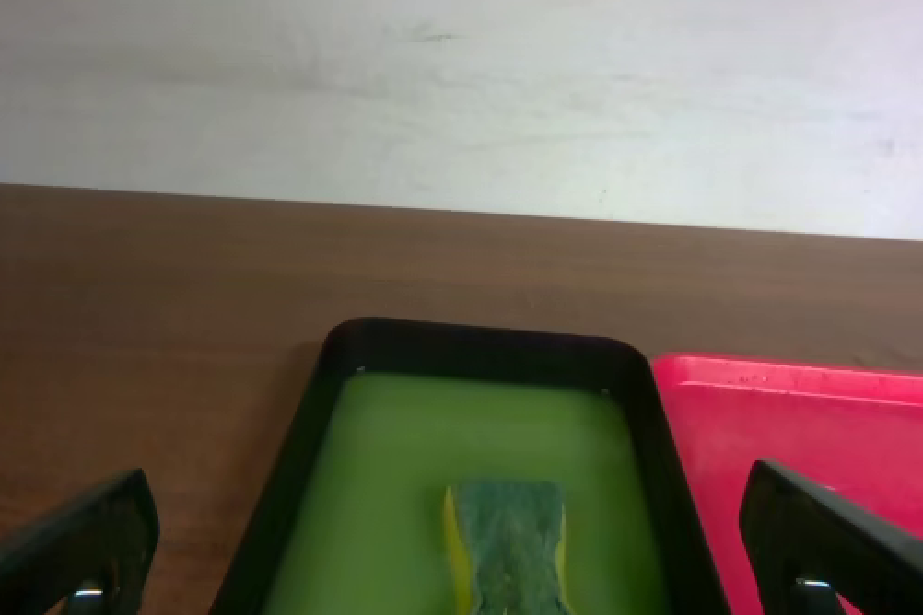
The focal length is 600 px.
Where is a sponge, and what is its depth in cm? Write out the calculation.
Pixel: (502, 514)
Endpoints: (448, 548), (564, 548)
Size in pixels = 564 − 448 = 116 px
True size ≈ 4.9 cm
Distance from the camera = focal length × true size / size in pixels = 600 × 4.9 / 116 = 25.3 cm
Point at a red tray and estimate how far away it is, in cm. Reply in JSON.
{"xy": [920, 442], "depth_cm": 35.4}
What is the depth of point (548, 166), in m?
0.600
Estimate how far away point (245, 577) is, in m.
0.224
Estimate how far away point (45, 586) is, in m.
0.071
